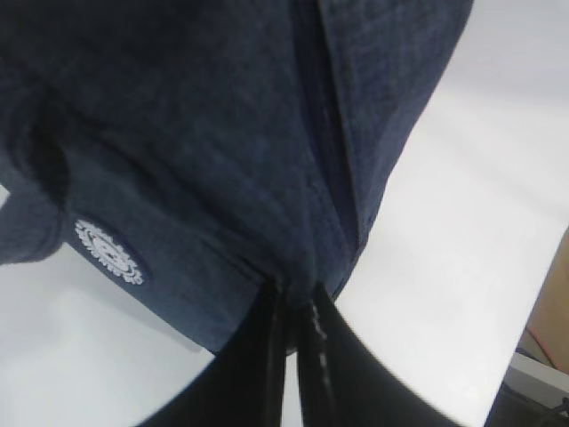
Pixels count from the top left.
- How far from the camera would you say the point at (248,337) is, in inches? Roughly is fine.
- 3 in
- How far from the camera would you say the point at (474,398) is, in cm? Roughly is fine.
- 27 cm
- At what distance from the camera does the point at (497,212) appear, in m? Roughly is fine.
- 0.30 m
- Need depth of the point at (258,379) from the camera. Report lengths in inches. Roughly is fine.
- 3 in
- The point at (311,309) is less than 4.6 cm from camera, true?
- nope
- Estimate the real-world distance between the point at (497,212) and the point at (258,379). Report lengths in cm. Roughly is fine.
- 27 cm
